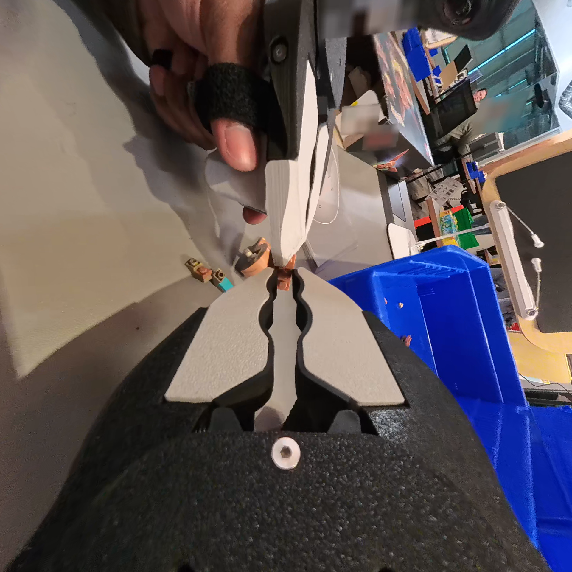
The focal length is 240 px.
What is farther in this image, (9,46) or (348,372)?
(9,46)

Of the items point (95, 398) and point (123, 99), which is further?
point (123, 99)

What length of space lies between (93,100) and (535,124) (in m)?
7.353

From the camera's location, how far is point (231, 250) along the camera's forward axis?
195mm

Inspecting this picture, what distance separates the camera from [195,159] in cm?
18.8

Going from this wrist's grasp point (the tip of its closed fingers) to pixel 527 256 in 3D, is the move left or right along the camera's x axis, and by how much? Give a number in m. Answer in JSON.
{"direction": "right", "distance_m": 0.418}

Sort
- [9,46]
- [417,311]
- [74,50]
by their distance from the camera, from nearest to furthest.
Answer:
[9,46] → [74,50] → [417,311]

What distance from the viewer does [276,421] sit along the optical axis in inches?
7.51

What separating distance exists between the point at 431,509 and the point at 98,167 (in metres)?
0.199

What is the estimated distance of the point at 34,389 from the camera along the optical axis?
104 mm

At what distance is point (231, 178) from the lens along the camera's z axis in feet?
0.425

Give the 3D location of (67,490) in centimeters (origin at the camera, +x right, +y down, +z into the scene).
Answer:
(-4.3, 4.0, 4.7)

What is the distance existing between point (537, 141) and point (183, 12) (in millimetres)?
7245

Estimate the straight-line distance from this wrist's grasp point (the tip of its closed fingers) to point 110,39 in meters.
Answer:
0.195

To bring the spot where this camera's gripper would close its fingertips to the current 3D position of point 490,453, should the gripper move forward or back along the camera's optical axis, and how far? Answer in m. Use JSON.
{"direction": "forward", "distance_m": 0.107}

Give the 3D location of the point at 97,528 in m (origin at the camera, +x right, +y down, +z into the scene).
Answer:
(-0.031, 0.040, 0.040)

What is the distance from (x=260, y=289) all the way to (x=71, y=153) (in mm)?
132

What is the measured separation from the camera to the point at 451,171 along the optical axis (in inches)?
168.12

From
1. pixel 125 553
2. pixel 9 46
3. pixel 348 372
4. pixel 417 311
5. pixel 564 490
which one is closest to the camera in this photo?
pixel 125 553

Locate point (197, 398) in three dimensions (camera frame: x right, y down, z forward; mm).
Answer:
(-23, 30, 64)

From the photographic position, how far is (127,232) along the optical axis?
0.143 m

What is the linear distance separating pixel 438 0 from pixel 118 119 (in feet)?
0.603

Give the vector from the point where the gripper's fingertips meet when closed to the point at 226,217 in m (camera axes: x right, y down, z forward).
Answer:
(-0.048, -0.048, 0.054)

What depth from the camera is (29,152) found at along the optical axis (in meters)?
0.119

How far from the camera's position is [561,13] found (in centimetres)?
412.1

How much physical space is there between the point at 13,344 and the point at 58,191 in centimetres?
7.7

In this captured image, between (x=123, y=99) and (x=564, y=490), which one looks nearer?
(x=123, y=99)
